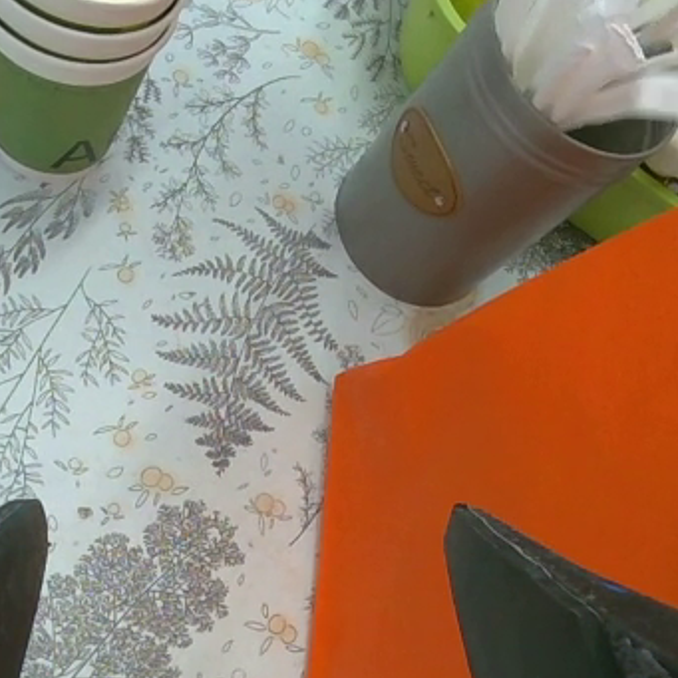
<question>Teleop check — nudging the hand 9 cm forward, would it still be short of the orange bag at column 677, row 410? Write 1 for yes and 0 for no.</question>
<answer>0</answer>
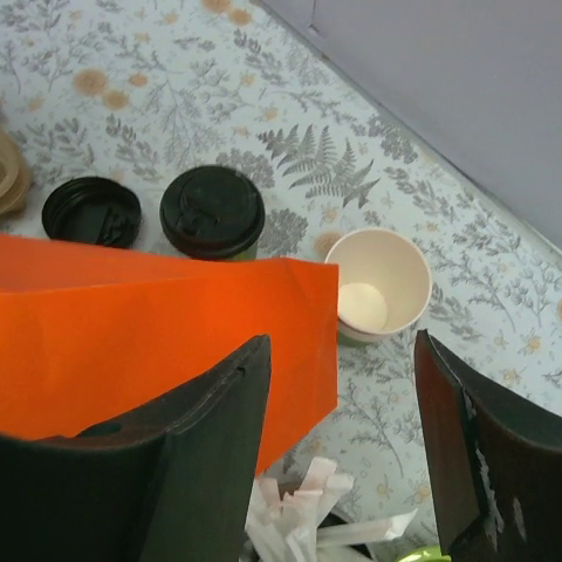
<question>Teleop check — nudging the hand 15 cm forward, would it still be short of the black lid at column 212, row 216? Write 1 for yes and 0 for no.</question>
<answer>1</answer>
